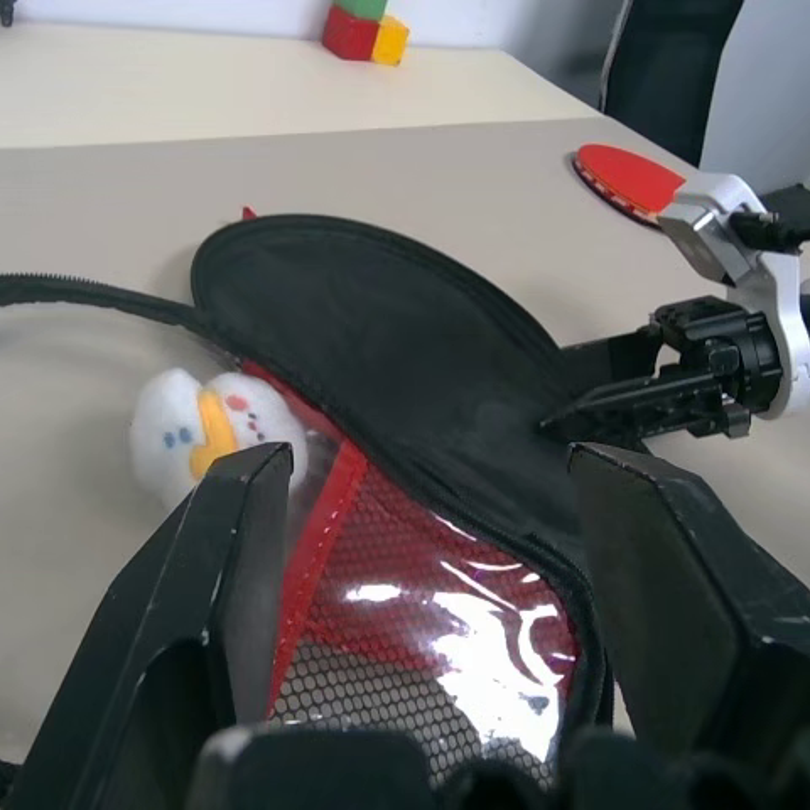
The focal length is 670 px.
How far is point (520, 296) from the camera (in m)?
0.432
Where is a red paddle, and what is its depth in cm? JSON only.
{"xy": [631, 181], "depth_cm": 62.9}
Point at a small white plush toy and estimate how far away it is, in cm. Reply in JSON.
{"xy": [184, 426], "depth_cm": 20.0}
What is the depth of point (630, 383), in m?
0.299
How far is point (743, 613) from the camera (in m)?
0.064
